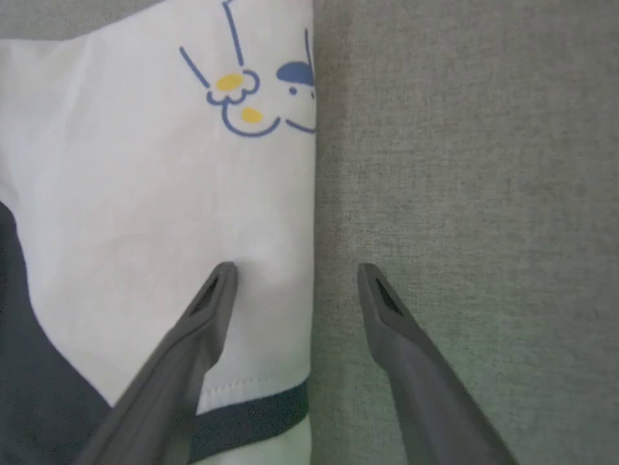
Give me the depth of the spot at column 515, row 316.
It's 10.3 centimeters away.

Tell me how far into the scene the spot at column 343, row 64 sits, measured from the camera.
Depth: 13.1 centimeters.

Would the spot at column 569, row 29 be more than 27 centimeters from the camera in this shot?
Nope

How far does the spot at column 515, row 316 sit from the spot at column 569, row 29?
I get 10.3 centimeters.

